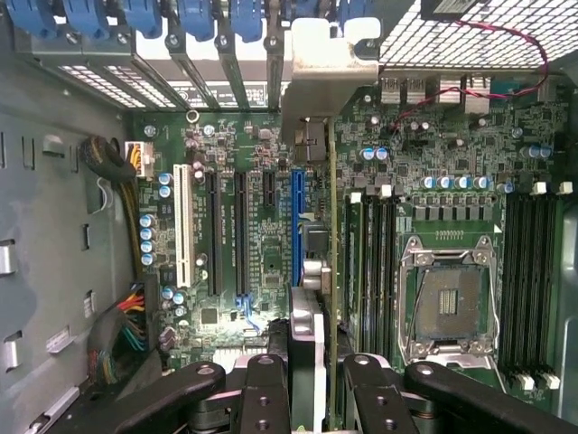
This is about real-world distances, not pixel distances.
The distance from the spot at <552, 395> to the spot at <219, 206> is 30.1cm.
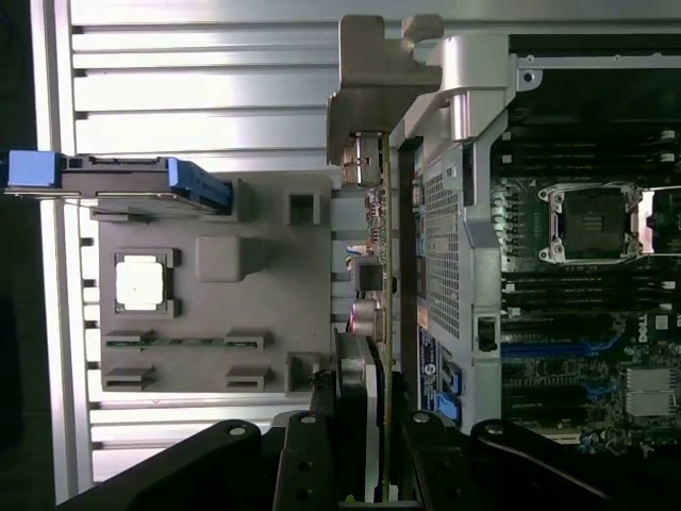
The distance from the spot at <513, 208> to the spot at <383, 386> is 30.4cm.
